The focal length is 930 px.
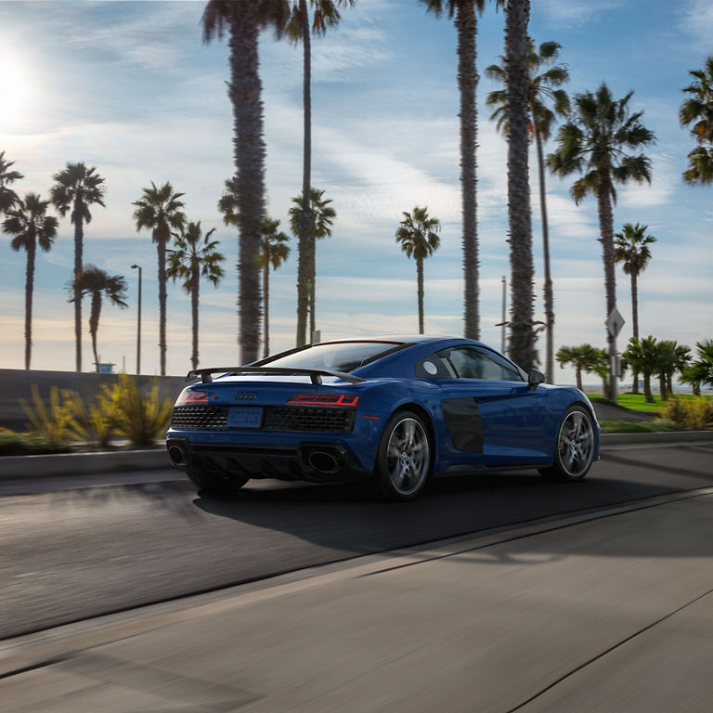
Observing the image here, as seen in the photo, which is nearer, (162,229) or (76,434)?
(76,434)

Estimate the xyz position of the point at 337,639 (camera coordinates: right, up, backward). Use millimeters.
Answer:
(-70, -1046, -3439)

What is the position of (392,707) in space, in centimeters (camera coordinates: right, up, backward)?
(11, -104, -275)

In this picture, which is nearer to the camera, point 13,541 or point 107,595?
point 107,595

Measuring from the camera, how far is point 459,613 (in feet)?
12.6

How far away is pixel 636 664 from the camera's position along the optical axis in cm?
318

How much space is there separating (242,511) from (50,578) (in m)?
2.30

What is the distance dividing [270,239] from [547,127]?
957 inches

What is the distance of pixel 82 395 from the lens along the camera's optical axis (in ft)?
61.9

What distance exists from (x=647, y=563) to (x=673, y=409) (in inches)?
698

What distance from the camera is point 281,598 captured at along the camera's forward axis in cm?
404

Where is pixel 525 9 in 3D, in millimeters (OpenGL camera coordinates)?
(3758, 7691, -20609)

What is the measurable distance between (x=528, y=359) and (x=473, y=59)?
882cm

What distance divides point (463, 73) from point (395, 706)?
22350 mm

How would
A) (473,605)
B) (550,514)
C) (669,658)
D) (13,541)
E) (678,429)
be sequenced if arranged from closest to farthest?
(669,658)
(473,605)
(13,541)
(550,514)
(678,429)

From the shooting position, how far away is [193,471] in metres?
7.55

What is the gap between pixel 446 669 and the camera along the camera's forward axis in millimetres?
3113

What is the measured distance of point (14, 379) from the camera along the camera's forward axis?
704 inches

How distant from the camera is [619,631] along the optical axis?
3594 millimetres

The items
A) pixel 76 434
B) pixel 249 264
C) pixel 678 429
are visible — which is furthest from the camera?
pixel 678 429

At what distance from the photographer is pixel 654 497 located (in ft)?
26.0

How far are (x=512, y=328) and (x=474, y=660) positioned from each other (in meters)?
16.6

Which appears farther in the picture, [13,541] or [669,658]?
[13,541]
